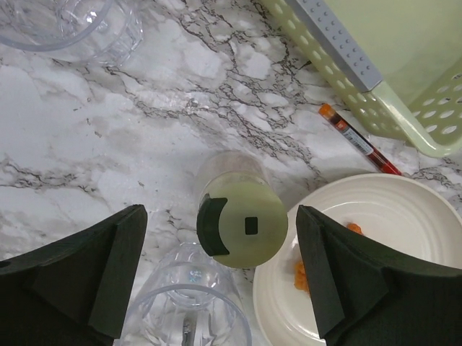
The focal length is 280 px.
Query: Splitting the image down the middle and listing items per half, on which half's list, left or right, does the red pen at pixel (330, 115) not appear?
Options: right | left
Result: left
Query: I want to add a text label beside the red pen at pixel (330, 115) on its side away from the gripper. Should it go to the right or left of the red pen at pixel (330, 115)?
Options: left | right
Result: right
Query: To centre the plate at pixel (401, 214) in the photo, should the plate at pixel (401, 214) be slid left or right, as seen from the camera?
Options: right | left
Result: left
